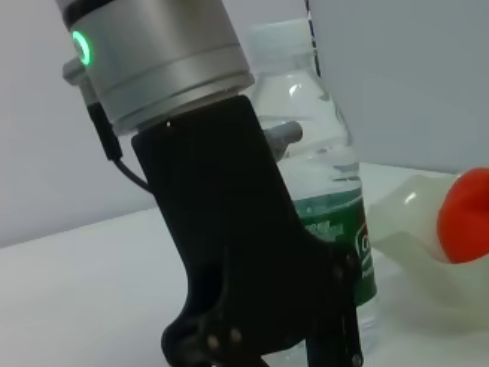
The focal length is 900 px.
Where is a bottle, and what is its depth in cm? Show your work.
Position in the image: (318, 164)
Endpoints: (266, 25), (375, 322)
Apparent size = sqrt((375 - 266)^2 + (322 - 25)^2) = 316 px
True size ≈ 16.4 cm
Depth = focal length * true size / apparent size = 900 * 16.4 / 316 = 46.7 cm
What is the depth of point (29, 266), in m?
0.768
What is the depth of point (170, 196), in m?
0.311
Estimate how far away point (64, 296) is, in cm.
66.9
